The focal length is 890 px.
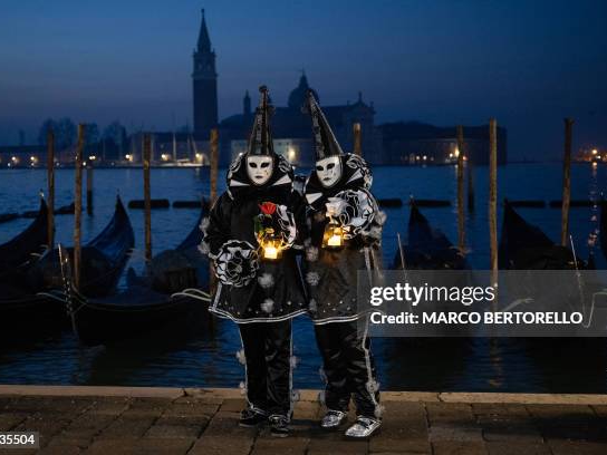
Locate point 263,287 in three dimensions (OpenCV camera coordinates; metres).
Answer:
(-0.16, 0.25, 3.68)

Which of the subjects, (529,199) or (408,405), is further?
(529,199)

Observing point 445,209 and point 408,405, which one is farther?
point 445,209

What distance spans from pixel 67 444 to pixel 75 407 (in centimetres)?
51

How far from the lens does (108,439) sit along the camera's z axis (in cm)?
351

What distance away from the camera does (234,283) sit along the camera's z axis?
369 centimetres

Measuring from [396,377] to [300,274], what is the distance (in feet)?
14.0

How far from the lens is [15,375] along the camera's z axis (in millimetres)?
7978

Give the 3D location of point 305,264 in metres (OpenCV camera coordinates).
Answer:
(0.01, 0.16, 3.74)

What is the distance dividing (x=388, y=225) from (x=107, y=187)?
42846 mm

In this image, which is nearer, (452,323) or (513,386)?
(513,386)

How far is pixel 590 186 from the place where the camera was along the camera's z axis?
217ft

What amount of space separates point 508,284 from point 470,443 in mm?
6309

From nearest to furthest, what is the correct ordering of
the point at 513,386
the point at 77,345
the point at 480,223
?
the point at 513,386
the point at 77,345
the point at 480,223

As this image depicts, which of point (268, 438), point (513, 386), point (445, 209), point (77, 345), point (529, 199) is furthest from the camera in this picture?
point (529, 199)

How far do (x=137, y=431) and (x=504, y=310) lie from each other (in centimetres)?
639

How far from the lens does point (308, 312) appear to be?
12.3 ft

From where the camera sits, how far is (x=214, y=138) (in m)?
10.0

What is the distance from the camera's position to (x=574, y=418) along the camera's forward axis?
12.3 ft

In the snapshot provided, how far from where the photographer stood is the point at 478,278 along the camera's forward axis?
1320cm

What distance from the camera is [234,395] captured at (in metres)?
4.20

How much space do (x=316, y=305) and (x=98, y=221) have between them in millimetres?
32202

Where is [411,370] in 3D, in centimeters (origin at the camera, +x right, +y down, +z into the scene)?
(96, 128, 797)
